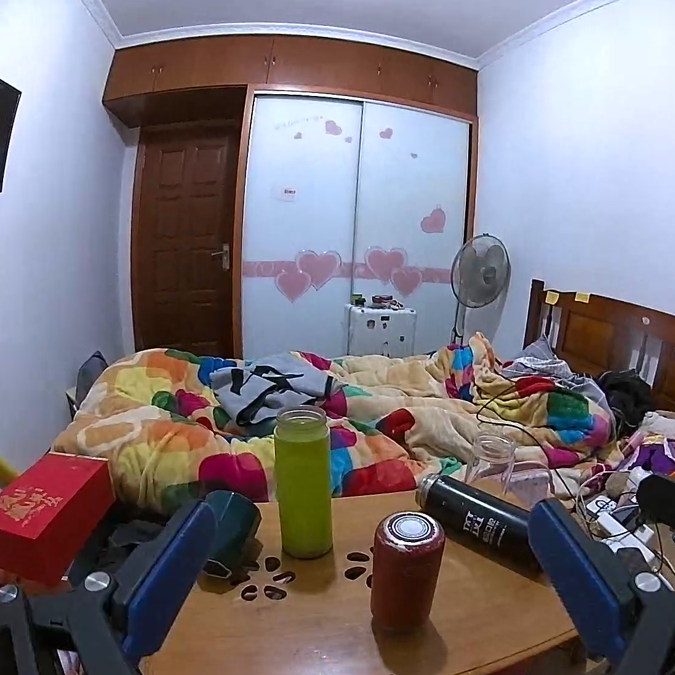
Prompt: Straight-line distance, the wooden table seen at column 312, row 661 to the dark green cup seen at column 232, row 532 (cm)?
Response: 17.2cm

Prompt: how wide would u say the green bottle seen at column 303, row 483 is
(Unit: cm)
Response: 6.2cm

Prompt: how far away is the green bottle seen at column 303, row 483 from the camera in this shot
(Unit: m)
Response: 0.403m

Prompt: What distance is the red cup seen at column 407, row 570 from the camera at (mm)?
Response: 293mm

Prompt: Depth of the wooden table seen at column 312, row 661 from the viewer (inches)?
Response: 11.5in

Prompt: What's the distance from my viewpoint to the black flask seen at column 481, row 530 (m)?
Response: 0.454m

